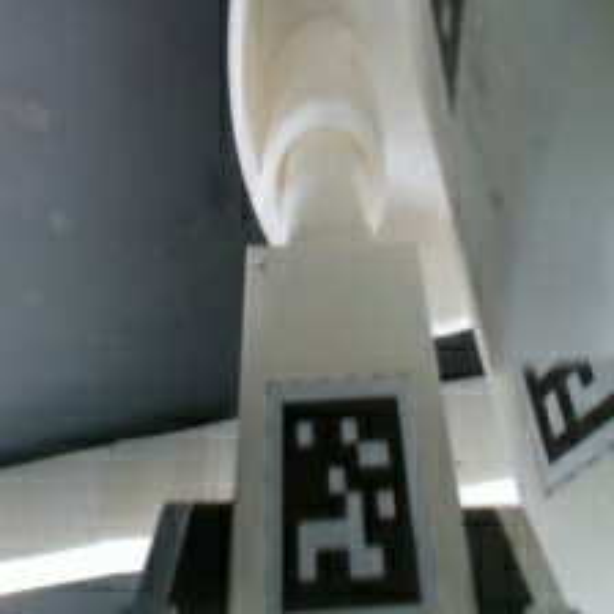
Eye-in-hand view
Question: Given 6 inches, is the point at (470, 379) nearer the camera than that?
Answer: No.

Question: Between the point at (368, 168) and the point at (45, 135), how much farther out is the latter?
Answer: ~1.6 inches.

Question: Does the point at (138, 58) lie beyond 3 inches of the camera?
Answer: Yes.

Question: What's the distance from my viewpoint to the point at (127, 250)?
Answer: ~6.5 inches.

